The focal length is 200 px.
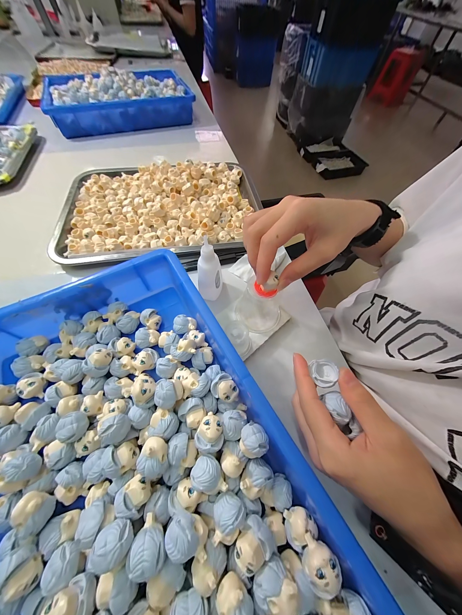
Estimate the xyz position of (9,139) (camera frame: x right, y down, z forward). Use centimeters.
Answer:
(-50.0, -38.0, 44.9)

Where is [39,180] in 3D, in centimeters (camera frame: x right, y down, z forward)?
(-41.4, -27.6, 43.1)

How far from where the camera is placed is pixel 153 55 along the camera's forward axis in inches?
33.62

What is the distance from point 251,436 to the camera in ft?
0.531

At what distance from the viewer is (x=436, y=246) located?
0.570 feet

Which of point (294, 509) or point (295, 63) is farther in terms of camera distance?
point (295, 63)

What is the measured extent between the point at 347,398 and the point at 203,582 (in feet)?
0.515

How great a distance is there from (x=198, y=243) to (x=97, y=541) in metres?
0.324

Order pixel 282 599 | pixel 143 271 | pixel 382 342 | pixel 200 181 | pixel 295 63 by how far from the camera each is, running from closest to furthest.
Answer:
pixel 282 599 → pixel 382 342 → pixel 143 271 → pixel 200 181 → pixel 295 63

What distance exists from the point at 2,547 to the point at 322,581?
0.226 m

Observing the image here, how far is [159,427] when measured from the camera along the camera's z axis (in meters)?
0.170

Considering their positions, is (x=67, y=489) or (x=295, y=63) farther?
(x=295, y=63)

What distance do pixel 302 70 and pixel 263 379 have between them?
2.782m

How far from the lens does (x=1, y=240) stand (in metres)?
0.446

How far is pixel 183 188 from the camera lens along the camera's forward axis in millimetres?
368

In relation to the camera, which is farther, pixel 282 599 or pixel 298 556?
pixel 298 556

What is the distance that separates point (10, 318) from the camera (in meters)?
0.203

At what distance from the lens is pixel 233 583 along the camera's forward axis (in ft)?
0.432

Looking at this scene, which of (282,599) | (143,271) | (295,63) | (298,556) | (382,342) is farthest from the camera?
(295,63)

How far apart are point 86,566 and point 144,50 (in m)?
1.493

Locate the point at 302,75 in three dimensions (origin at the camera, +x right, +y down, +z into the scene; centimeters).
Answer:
(65.0, -211.4, 181.5)

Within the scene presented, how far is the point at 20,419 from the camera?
0.612 feet

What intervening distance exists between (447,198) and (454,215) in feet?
0.087
